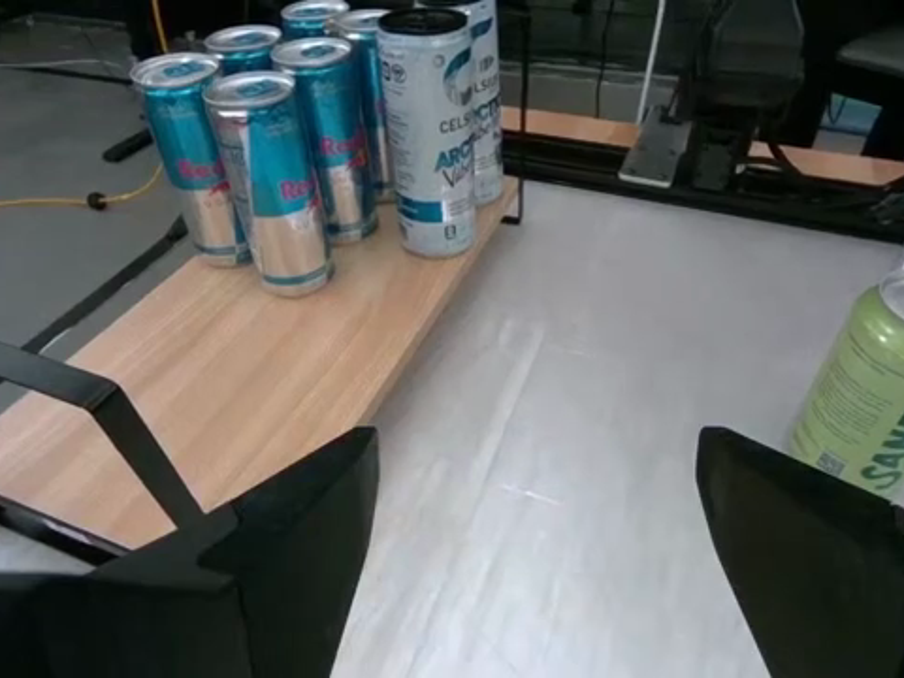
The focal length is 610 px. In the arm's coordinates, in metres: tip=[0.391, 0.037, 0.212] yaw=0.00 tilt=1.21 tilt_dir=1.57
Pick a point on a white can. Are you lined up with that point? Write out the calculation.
White can: pixel (424, 44)
Spot straight below the gripper: below the image
Error right in the image ~ -0.042 m
Error up in the image ~ 0.303 m
Image right, in the arm's axes = (cos(yaw), sin(yaw)) = (cos(0.00), sin(0.00)) = (1.000, 0.000)
Image up, in the arm's axes = (-sin(yaw), cos(yaw)) = (0.000, 1.000)
Move = error right * image right + error up * image up = -0.042 * (1.000, 0.000) + 0.303 * (0.000, 1.000) = (-0.042, 0.303) m
New position = tip + move = (0.391, 0.037) + (-0.042, 0.303) = (0.349, 0.340) m
Length of the move = sqrt((-0.042)**2 + 0.303**2) = 0.306 m
Lined up (within 0.02 m)? 0.306 >= 0.02, so no
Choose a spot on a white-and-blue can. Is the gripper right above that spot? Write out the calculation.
White-and-blue can: pixel (249, 96)
Spot straight below the gripper: below the image
Error right in the image ~ -0.138 m
Error up in the image ~ 0.273 m
Image right, in the arm's axes = (cos(yaw), sin(yaw)) = (cos(0.00), sin(0.00)) = (1.000, 0.000)
Image up, in the arm's axes = (-sin(yaw), cos(yaw)) = (0.000, 1.000)
Move = error right * image right + error up * image up = -0.138 * (1.000, 0.000) + 0.273 * (0.000, 1.000) = (-0.138, 0.273) m
New position = tip + move = (0.391, 0.037) + (-0.138, 0.273) = (0.253, 0.310) m
Length of the move = sqrt((-0.138)**2 + 0.273**2) = 0.306 m
Lined up (within 0.02 m)? 0.306 >= 0.02, so no
